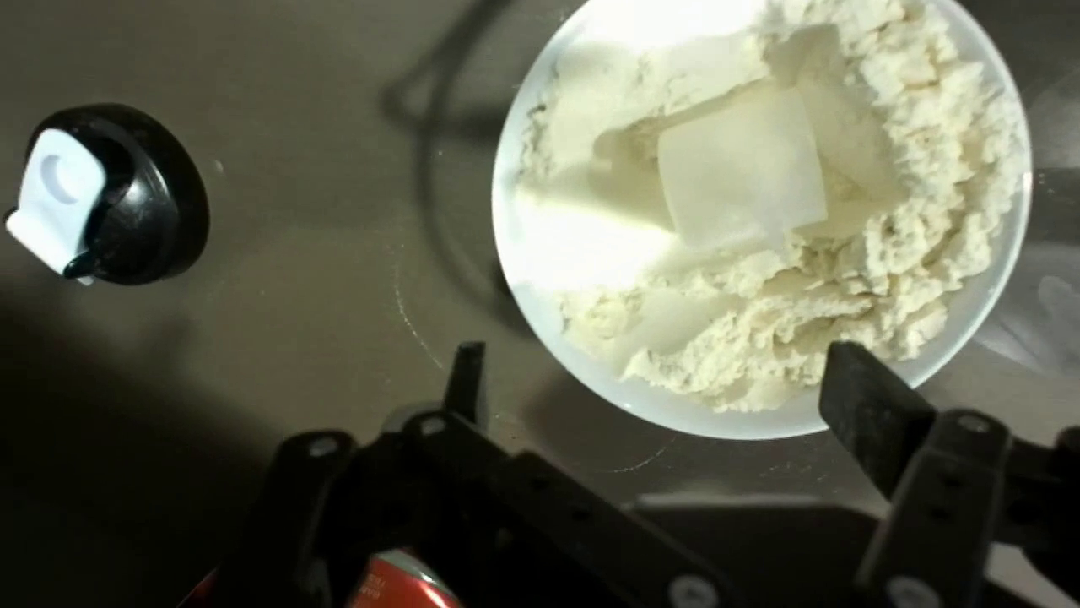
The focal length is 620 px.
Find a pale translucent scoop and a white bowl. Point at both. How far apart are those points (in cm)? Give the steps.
Pale translucent scoop: pixel (740, 165), depth ≈ 20.1 cm
White bowl: pixel (631, 32), depth ≈ 19.2 cm
Gap across the image ≈ 5.4 cm
Depth gap = 20.1 - 19.2 = 0.9 cm
Straight-line distance = √(gap across the image² + depth gap²) = √(5.4² + 0.9²) = 5.5 cm
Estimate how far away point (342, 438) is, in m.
0.111
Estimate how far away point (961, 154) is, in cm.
18.2
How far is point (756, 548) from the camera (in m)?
0.087
